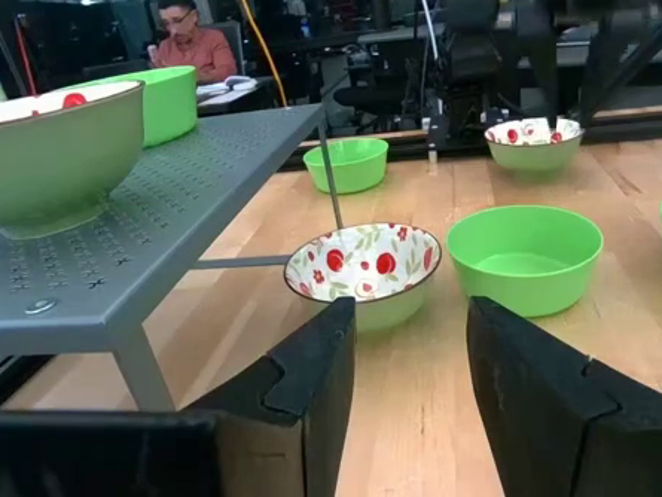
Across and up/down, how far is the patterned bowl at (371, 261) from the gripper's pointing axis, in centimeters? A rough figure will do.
1 cm to the left, then 11 cm down.
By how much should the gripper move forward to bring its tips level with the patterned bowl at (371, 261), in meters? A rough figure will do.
0.30 m.
